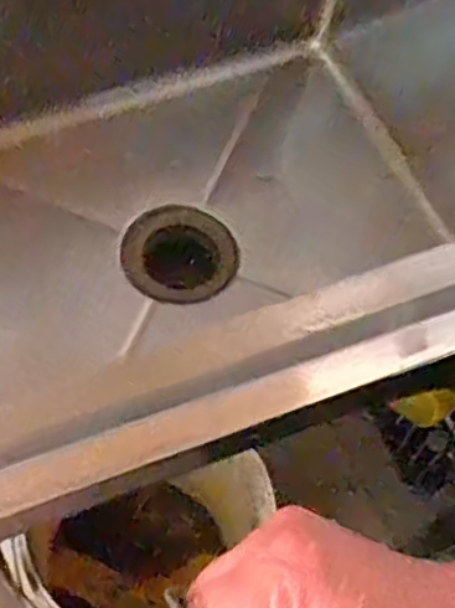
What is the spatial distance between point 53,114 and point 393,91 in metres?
0.344

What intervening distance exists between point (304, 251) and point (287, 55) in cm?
21.3

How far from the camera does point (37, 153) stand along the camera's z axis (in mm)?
837

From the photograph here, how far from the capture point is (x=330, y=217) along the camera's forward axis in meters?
0.889

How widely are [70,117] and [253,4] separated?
226mm

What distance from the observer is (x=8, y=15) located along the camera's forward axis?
762 mm

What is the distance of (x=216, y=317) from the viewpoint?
773mm

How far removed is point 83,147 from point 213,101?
0.143 meters

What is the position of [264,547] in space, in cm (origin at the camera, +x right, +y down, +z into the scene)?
(1.2, 8.1, 26.3)

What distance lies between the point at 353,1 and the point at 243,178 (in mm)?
198

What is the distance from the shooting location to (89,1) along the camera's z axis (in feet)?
2.587

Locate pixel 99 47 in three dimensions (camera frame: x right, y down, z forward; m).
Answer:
(-0.129, -0.249, 0.818)

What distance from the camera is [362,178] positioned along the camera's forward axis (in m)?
0.885

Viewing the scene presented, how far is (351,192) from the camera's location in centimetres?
88.2

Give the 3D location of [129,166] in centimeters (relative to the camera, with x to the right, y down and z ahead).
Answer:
(-10.7, -14.3, 87.0)

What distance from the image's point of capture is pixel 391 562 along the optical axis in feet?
0.911

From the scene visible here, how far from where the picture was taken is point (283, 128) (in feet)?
2.894
